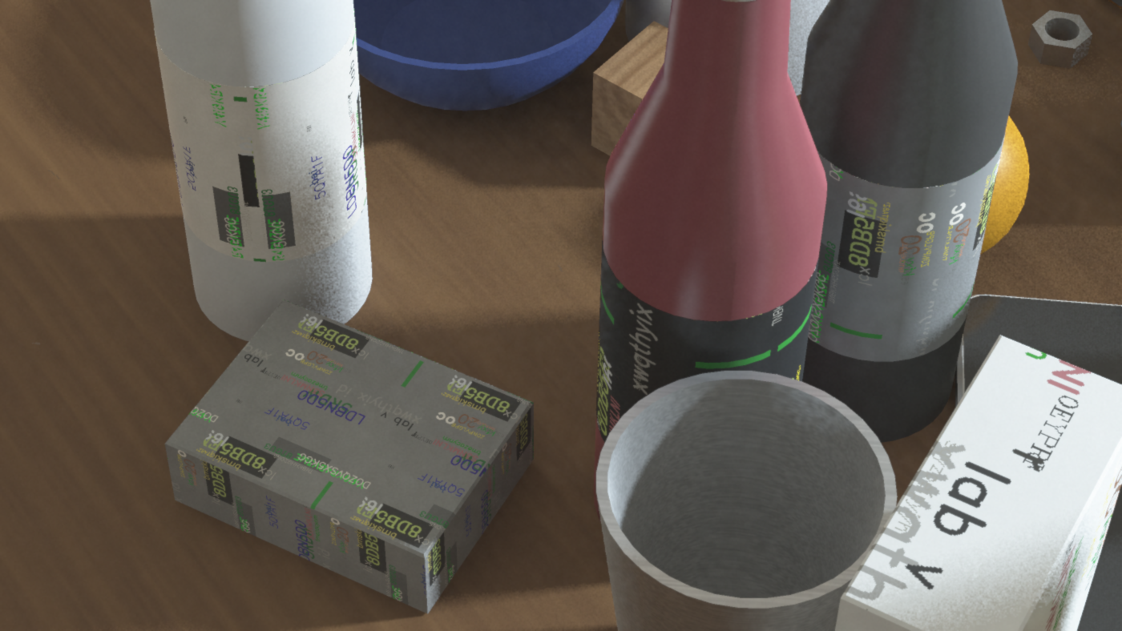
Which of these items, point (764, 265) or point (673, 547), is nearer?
point (764, 265)

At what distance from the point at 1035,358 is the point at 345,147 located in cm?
25.7

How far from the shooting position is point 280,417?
28.39 inches

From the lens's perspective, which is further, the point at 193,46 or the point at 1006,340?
the point at 193,46

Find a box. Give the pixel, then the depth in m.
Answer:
(353, 453), 0.712 m

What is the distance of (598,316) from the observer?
0.790 meters

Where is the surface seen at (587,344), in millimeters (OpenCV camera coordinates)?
(9, 10, 782)

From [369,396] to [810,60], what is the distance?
17.2 centimetres

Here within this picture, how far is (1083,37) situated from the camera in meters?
0.872

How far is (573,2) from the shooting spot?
34.51 inches

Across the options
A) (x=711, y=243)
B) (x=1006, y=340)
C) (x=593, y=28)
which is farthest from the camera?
(x=593, y=28)

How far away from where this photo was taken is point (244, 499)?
715 mm

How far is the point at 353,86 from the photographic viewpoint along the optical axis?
72.6 cm

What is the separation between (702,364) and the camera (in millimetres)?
648

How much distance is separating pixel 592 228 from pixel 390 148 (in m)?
0.082

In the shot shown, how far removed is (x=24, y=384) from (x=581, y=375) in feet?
0.593

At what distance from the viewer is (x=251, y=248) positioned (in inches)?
29.38

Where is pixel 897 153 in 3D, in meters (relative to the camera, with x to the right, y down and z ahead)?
(0.094, -0.045, 0.660)
